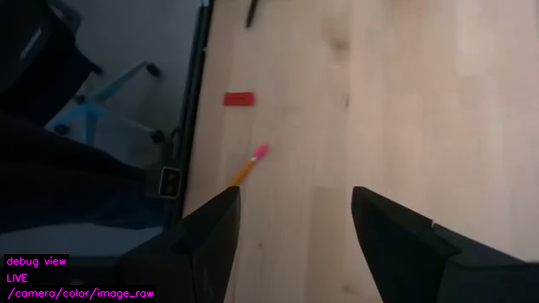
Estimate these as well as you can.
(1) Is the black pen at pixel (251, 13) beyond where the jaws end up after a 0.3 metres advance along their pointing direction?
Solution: Yes.
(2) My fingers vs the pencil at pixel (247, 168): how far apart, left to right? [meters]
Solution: left 0.044
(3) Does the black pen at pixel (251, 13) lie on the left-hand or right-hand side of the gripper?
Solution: left
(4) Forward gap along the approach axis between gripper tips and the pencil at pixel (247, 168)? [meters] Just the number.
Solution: 0.272
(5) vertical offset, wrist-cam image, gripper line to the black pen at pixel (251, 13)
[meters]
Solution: up 0.111
